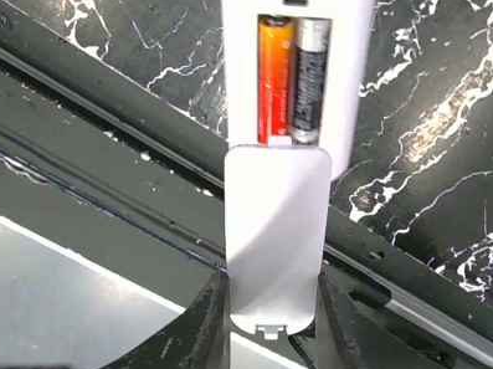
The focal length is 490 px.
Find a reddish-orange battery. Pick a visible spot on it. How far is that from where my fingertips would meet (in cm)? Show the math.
Where the fingertips would meet: at (277, 285), depth ≈ 14.9 cm
Reddish-orange battery: at (276, 30), depth ≈ 13.7 cm
Ahead = object depth - fingertip depth = 13.7 - 14.9 = -1.2 cm
Right of the fingertips ≈ 0.0 cm
Down from the fingertips ≈ -7.3 cm
Distance = sqrt(ahead^2 + right^2 + down^2) = sqrt((-1.2)^2 + 0.0^2 + (-7.3)^2) = 7.4 cm
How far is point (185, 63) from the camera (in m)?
0.297
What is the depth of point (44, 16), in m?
0.287
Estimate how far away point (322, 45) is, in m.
0.139
